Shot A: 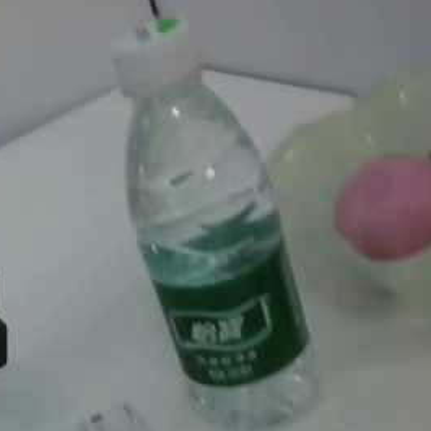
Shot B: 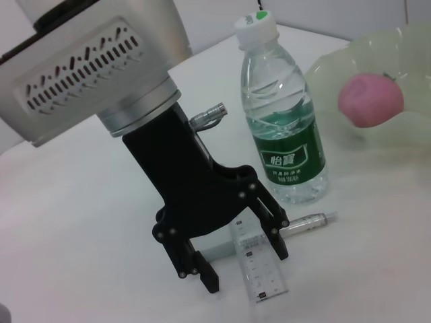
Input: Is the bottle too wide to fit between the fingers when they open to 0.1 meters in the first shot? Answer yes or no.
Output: No
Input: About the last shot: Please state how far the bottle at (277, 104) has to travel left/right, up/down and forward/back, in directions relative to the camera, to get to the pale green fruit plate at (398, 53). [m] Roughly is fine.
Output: right: 0.17; up: 0.09; forward: 0.17
